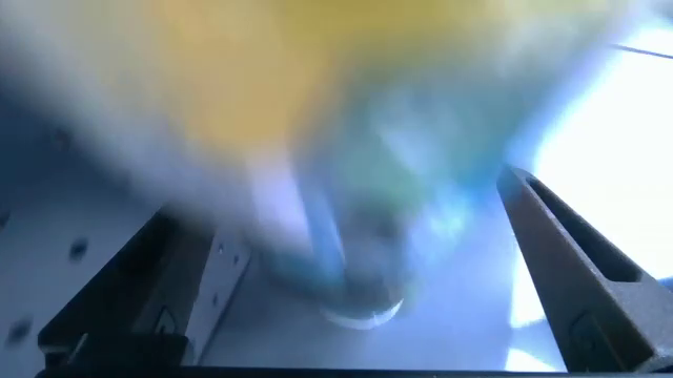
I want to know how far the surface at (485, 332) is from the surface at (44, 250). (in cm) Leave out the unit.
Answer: 19.2
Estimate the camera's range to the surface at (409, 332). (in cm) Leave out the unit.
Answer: 19.0
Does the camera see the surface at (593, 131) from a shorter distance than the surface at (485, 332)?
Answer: Nope.
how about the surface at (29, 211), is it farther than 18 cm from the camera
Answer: Nope.
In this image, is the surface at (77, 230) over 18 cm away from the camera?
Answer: Nope.
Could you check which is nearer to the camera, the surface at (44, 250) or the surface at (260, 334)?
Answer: surface at (44, 250)
